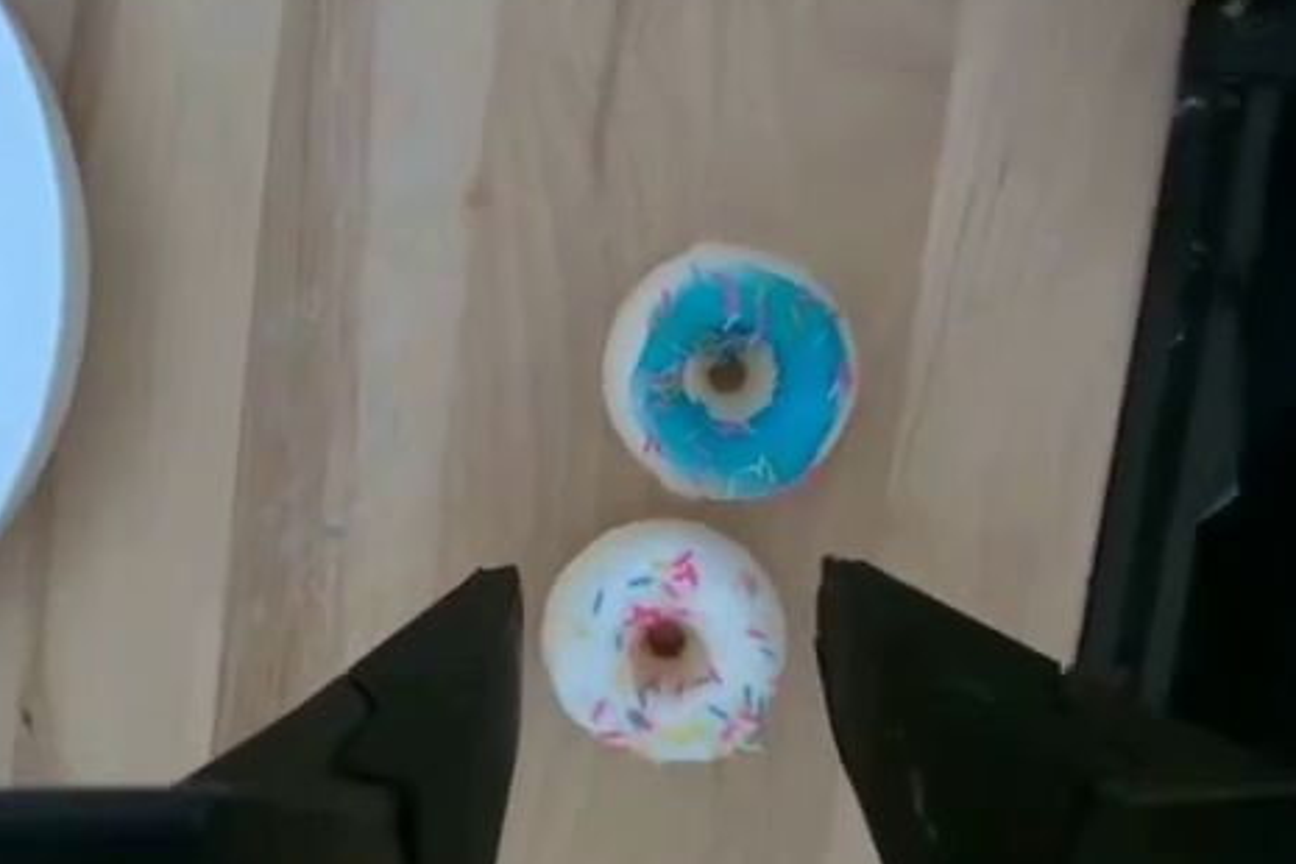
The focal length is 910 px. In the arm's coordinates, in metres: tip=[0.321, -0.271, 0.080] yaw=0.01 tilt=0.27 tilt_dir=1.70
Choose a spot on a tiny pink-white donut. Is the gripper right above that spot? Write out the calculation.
Tiny pink-white donut: pixel (659, 645)
Spot straight below the gripper: (639, 479)
Offset right in the picture ≈ 0.004 m
Offset up in the picture ≈ -0.034 m
Picture right, in the arm's axes = (cos(yaw), sin(yaw)) = (cos(0.01), sin(0.01)) = (1.000, 0.010)
Picture up, in the arm's axes = (-sin(yaw), cos(yaw)) = (-0.010, 1.000)
Move = offset right * picture right + offset up * picture up = 0.004 * (1.000, 0.010) + (-0.034) * (-0.010, 1.000) = (0.004, -0.034) m
Goal = tip + move = (0.321, -0.271) + (0.004, -0.034) = (0.325, -0.305) m
Length of the move = sqrt(0.004^2 + (-0.034)^2) = 0.034 m
Lined up (within 0.02 m)? 0.034 >= 0.02, so no
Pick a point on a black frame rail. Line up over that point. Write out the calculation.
Black frame rail: pixel (1158, 447)
Spot straight below the gripper: (639, 479)
Offset right in the picture ≈ 0.113 m
Offset up in the picture ≈ 0.007 m
Picture right, in the arm's axes = (cos(yaw), sin(yaw)) = (cos(0.01), sin(0.01)) = (1.000, 0.010)
Picture up, in the arm's axes = (-sin(yaw), cos(yaw)) = (-0.010, 1.000)
Move = offset right * picture right + offset up * picture up = 0.113 * (1.000, 0.010) + 0.007 * (-0.010, 1.000) = (0.113, 0.008) m
Goal = tip + move = (0.321, -0.271) + (0.113, 0.008) = (0.434, -0.263) m
Length of the move = sqrt(0.113^2 + 0.008^2) = 0.113 m
Already lined up (within 0.02 m)? 0.113 >= 0.02, so no
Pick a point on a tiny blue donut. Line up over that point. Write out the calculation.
Tiny blue donut: pixel (731, 374)
Spot straight below the gripper: (639, 479)
Offset right in the picture ≈ 0.018 m
Offset up in the picture ≈ 0.023 m
Picture right, in the arm's axes = (cos(yaw), sin(yaw)) = (cos(0.01), sin(0.01)) = (1.000, 0.010)
Picture up, in the arm's axes = (-sin(yaw), cos(yaw)) = (-0.010, 1.000)
Move = offset right * picture right + offset up * picture up = 0.018 * (1.000, 0.010) + 0.023 * (-0.010, 1.000) = (0.018, 0.023) m
Goal = tip + move = (0.321, -0.271) + (0.018, 0.023) = (0.339, -0.248) m
Length of the move = sqrt(0.018^2 + 0.023^2) = 0.029 m
Already lined up (within 0.02 m)? 0.029 >= 0.02, so no
